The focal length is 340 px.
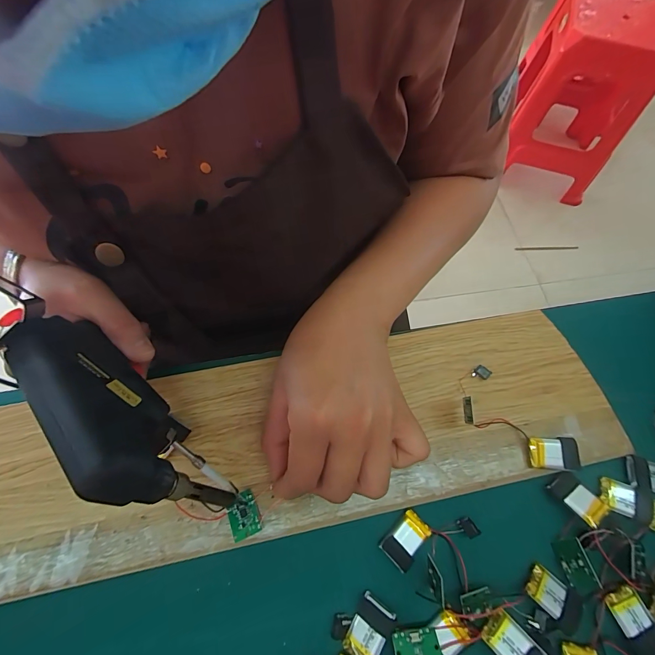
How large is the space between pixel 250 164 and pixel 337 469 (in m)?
0.187

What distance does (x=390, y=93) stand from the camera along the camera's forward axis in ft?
0.619

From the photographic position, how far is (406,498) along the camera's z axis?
0.754 ft

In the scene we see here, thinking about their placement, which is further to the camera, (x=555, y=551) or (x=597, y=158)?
(x=597, y=158)

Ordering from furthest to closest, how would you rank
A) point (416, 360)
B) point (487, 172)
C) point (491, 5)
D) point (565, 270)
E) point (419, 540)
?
point (565, 270) > point (487, 172) > point (416, 360) > point (419, 540) > point (491, 5)

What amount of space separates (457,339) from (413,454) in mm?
106

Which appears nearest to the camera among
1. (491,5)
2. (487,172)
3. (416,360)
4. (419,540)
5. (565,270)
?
(491,5)

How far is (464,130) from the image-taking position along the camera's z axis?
0.255 m

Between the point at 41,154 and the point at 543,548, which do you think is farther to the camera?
the point at 543,548

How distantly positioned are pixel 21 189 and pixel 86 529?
8.12 inches

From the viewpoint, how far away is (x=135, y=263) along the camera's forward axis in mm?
233

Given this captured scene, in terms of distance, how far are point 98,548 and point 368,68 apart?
0.318 m

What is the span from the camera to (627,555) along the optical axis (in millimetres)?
217

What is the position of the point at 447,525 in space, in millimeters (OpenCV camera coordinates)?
(80, 133, 230)

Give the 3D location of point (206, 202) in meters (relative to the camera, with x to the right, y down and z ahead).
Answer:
(-0.080, -0.082, 0.227)

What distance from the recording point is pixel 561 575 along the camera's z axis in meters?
0.219

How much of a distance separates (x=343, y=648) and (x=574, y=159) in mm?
1631

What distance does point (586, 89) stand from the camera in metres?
1.258

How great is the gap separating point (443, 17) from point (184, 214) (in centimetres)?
17.9

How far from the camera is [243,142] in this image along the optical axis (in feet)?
0.657

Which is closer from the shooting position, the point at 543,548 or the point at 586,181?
the point at 543,548

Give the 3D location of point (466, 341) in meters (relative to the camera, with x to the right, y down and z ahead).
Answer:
(0.110, 0.011, 0.271)

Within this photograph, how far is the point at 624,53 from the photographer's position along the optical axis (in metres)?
1.101
